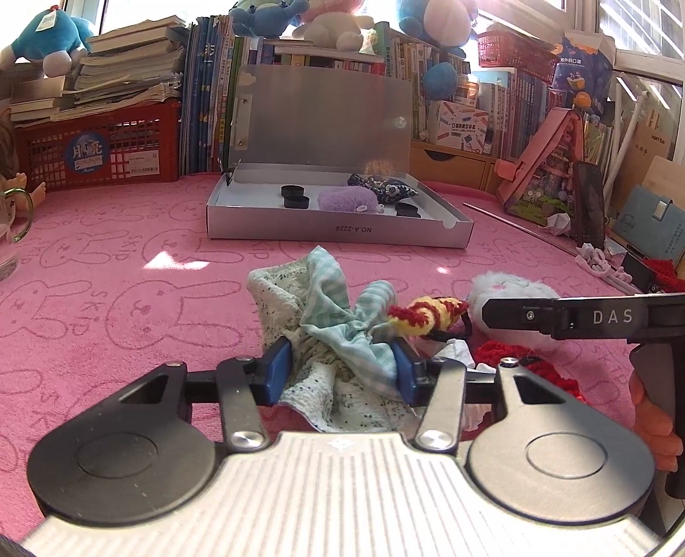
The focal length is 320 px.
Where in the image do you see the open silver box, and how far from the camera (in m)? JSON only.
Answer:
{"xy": [338, 227], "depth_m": 0.328}

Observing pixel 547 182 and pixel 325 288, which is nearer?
pixel 325 288

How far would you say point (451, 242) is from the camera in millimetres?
364

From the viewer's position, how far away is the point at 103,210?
1.148 ft

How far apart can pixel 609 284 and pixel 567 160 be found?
0.896ft

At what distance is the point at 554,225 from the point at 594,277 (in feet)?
0.529

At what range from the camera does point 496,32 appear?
21.06 inches

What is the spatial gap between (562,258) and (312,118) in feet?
1.552

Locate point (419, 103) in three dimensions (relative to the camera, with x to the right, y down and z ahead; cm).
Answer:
(16.4, -35.3, 60.6)

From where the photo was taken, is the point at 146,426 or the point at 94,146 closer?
the point at 146,426

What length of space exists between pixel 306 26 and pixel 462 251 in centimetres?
55.0

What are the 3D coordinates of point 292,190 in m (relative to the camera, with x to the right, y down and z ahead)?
(-0.072, -0.114, 0.448)

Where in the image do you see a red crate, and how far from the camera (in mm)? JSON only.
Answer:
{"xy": [99, 148], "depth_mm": 421}

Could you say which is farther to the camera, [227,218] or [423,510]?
[227,218]

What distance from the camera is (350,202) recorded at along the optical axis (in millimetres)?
368

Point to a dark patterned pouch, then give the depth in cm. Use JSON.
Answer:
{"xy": [383, 187], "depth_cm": 46.5}

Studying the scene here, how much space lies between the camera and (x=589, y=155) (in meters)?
0.623

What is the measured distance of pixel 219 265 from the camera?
269 mm

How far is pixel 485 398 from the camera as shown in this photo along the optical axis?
9.2 cm

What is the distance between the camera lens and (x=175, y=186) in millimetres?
463

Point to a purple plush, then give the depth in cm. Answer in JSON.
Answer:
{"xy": [349, 200], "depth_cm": 36.9}
